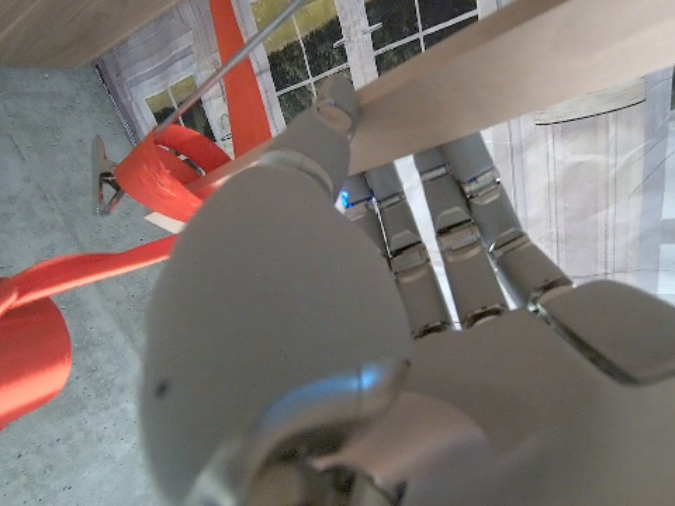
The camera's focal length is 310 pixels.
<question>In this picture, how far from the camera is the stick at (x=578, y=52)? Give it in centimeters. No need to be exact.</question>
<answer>9 centimeters</answer>
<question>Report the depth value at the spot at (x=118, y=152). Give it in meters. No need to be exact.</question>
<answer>0.87 meters</answer>
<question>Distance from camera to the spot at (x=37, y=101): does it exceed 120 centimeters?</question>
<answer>No</answer>
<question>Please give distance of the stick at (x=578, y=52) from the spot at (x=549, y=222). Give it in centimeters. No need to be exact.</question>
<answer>40 centimeters</answer>
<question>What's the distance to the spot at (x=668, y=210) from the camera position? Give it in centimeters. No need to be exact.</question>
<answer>34 centimeters</answer>
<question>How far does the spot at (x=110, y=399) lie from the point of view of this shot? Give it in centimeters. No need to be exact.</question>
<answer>82 centimeters</answer>
